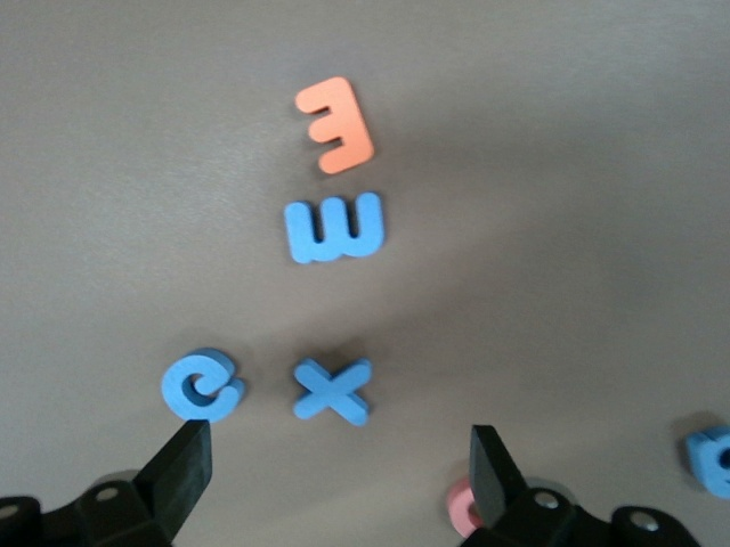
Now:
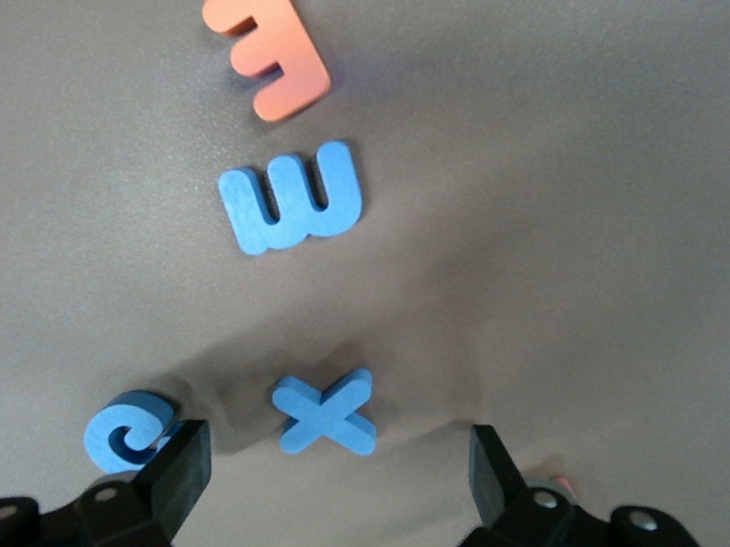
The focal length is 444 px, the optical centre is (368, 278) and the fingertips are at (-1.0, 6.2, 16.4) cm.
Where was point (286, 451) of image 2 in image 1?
[298, 416]
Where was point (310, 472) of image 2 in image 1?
[313, 434]
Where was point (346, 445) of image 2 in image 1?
[344, 415]
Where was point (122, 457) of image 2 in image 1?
[190, 399]
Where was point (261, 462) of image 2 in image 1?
[278, 422]
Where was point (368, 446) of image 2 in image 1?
[361, 418]
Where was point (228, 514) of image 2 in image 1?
[245, 464]
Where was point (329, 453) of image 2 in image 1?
[330, 421]
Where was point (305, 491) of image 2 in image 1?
[306, 452]
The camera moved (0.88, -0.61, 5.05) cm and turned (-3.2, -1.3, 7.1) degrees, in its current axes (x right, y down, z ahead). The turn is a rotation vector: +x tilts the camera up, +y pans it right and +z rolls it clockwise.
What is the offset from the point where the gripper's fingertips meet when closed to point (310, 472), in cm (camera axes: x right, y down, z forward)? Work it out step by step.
Match in image 1: (313, 434)
Lens distortion: small
Corrected for the turn = (313, 434) rotated by (3.2, 1.3, -7.1) degrees = (342, 411)
Shift in y = 411 - 472 = -61 px
Pixels from centre = 411 - 278 = 133 px
Depth = (focal length × move down - pixels from centre × move ahead) / shift = (444 × (-0.61) - 133 × 5.05) / (-61) = (-270.84 - 671.65) / (-61) = -942.49 / (-61) = 15.5 cm
Right of the camera = (x - centre x) × depth / focal length = (310 - 368) × 15.5 / 444 = -2.0 cm
Down from the camera = (y - centre y) × depth / focal length = (472 - 278) × 15.5 / 444 = 6.8 cm
Offset = (right, down, depth) - fingertips = (-2.0, 6.8, 15.5) - (-1.0, 6.2, 16.4) = (-1.0, 0.6, -0.9) cm
Between the fingers? yes
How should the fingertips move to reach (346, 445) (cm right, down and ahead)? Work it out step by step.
Match in image 1: (344, 415)
Lens distortion: small
Corrected for the turn = (344, 415) rotated by (3.2, 1.3, -7.1) degrees = (370, 390)
Shift in y = 390 - 445 = -55 px
Pixels from centre = 390 - 278 = 112 px
Depth = (focal length × move down - pixels from centre × move ahead) / shift = (444 × (-0.61) - 112 × 5.05) / (-55) = (-270.84 - 565.6) / (-55) = -836.44 / (-55) = 15.2 cm
Right of the camera = (x - centre x) × depth / focal length = (346 - 368) × 15.2 / 444 = -0.8 cm
Down from the camera = (y - centre y) × depth / focal length = (445 - 278) × 15.2 / 444 = 5.7 cm
Offset = (right, down, depth) - fingertips = (-0.8, 5.7, 15.2) - (-1.0, 6.2, 16.4) = (0.2, -0.5, -1.2) cm
Between the fingers? yes
